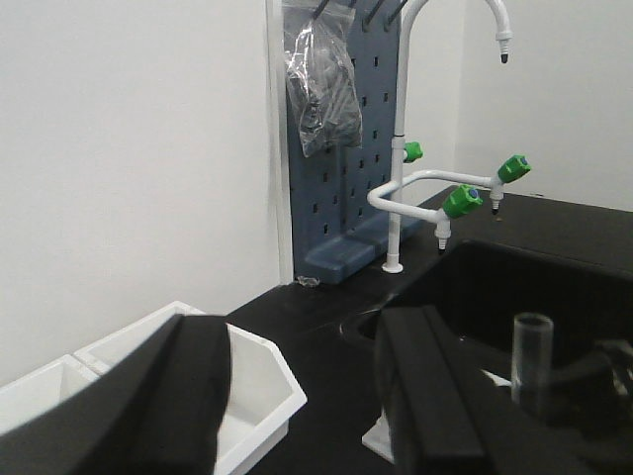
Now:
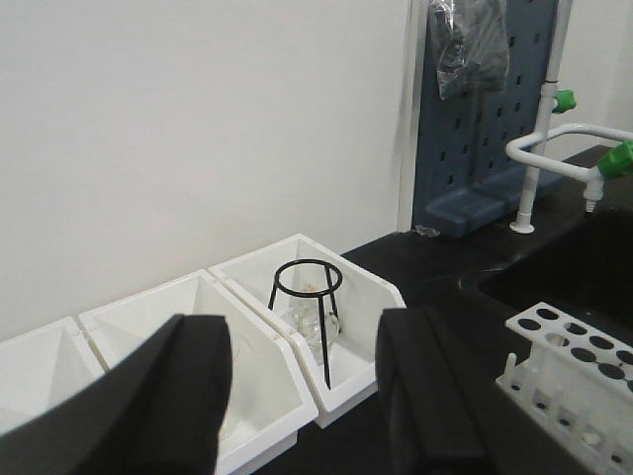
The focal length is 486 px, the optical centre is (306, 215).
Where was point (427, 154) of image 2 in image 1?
[300, 208]
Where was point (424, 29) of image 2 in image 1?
[284, 94]
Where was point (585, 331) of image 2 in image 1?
hidden
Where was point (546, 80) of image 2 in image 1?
[395, 135]
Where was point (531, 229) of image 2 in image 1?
[400, 268]
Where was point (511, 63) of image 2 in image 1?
[364, 121]
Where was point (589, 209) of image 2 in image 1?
[442, 246]
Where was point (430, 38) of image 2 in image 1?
[290, 102]
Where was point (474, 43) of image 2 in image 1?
[328, 105]
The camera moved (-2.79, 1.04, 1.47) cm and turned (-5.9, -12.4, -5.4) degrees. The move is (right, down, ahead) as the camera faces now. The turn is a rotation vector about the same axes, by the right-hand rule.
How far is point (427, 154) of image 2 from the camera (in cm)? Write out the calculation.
Match in image 1: (300, 208)
Lens distortion: small
Without the rotation = (300, 208) rotated by (5.9, 12.4, 5.4) degrees = (410, 161)
Parallax in x = 410 − 427 = -17 px
Pixels from centre = 410 − 306 = 104 px
Depth = (focal length × move right − pixels from centre × move ahead) ÷ parallax = (486 × (-2.79) − 104 × 1.47) ÷ (-17) = (-1355.94 − 152.88) ÷ (-17) = -1508.82 ÷ (-17) = 88.8 cm
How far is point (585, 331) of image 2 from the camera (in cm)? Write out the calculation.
Match in image 1: hidden, so can't triangulate
Depth by eye ≈ 53.1 cm
